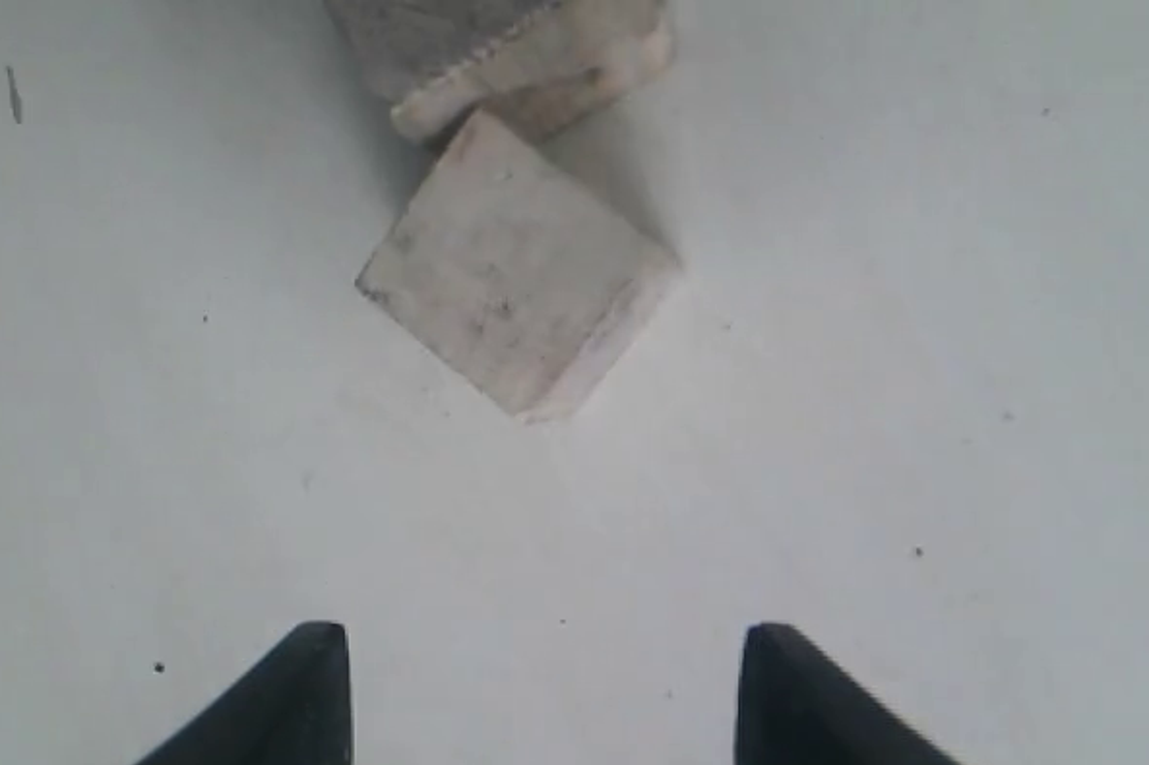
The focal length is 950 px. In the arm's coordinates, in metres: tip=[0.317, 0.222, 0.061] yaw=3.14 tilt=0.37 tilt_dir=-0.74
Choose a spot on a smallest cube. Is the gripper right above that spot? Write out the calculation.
Smallest cube: pixel (508, 270)
Going straight down, the gripper lands at: (639, 546)
Offset right in the picture ~ -0.016 m
Offset up in the picture ~ 0.054 m
Picture right, in the arm's axes = (cos(yaw), sin(yaw)) = (cos(3.14), sin(3.14)) = (-1.000, 0.002)
Picture up, in the arm's axes = (-sin(yaw), cos(yaw)) = (-0.002, -1.000)
Move = offset right * picture right + offset up * picture up = -0.016 * (-1.000, 0.002) + 0.054 * (-0.002, -1.000) = (0.016, -0.054) m
Target = tip + move = (0.317, 0.222) + (0.016, -0.054) = (0.333, 0.168) m
Distance to move = sqrt(0.016**2 + (-0.054)**2) = 0.056 m
Lined up (within 0.02 m)? 0.056 >= 0.02, so no
